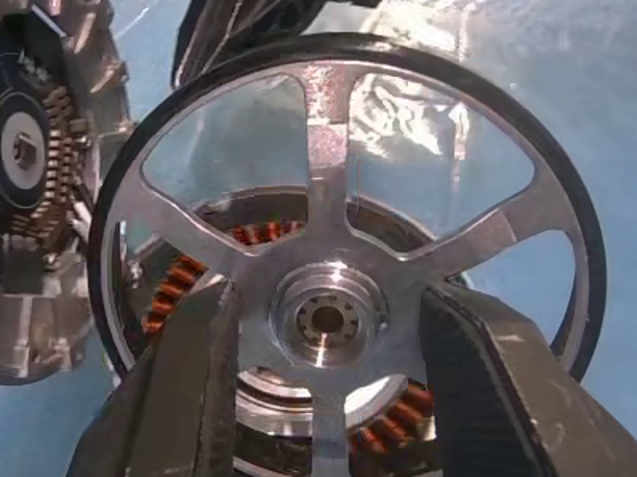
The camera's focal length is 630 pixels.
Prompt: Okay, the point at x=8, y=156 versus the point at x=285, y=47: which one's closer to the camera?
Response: The point at x=285, y=47 is in front.

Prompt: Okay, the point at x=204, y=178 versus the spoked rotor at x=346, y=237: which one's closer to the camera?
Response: The spoked rotor at x=346, y=237 is in front.

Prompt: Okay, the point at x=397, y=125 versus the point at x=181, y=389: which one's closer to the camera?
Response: The point at x=181, y=389 is in front.

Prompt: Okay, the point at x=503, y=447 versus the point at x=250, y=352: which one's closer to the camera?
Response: The point at x=503, y=447 is in front.

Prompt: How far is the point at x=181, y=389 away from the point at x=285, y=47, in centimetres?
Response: Just about 5.3 cm.

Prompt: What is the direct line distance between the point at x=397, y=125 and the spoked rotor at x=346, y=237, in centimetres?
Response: About 18.6 cm apart.

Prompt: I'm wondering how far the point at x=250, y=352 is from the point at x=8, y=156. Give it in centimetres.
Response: Roughly 6.8 cm.

